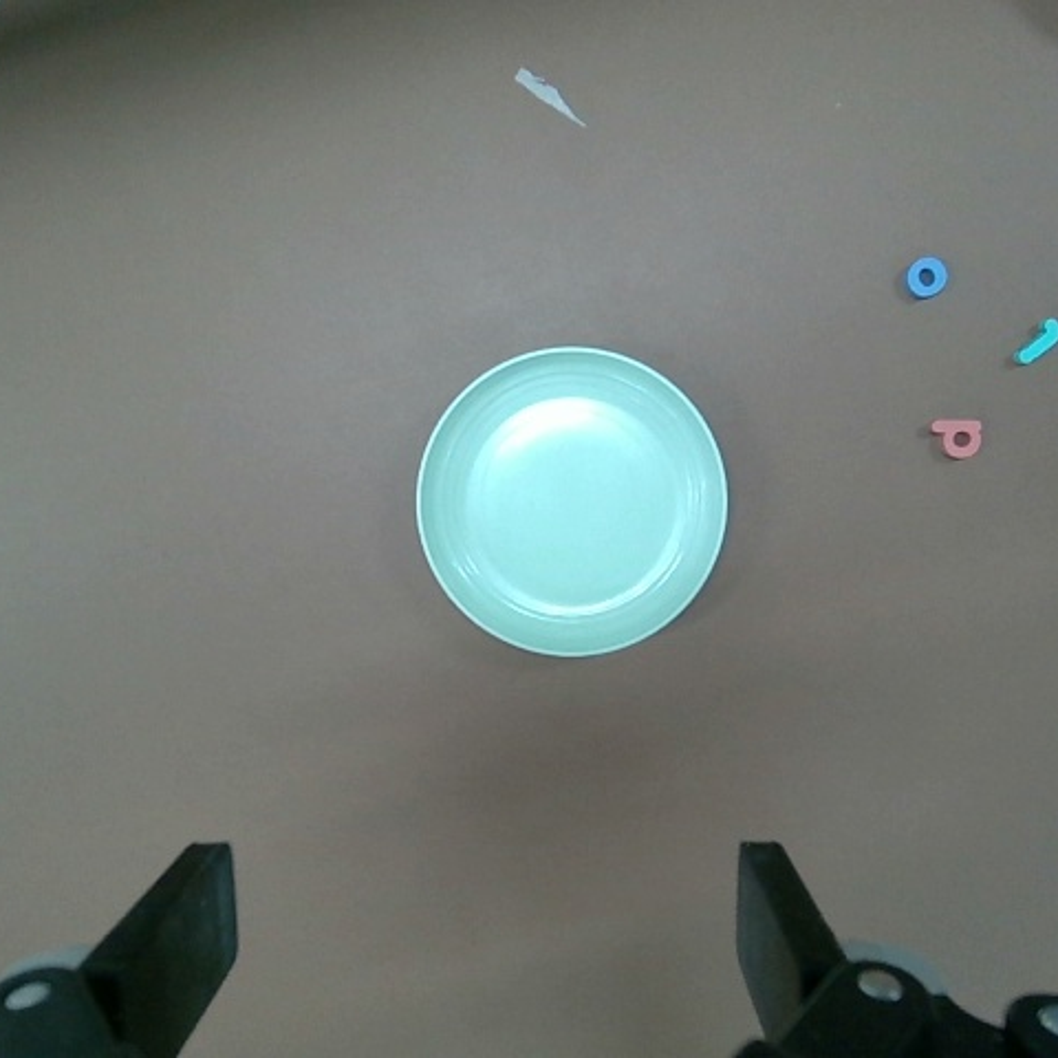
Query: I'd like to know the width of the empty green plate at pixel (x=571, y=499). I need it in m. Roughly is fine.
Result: Maybe 0.20m.
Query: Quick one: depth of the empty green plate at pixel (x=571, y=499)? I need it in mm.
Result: That's 562mm.
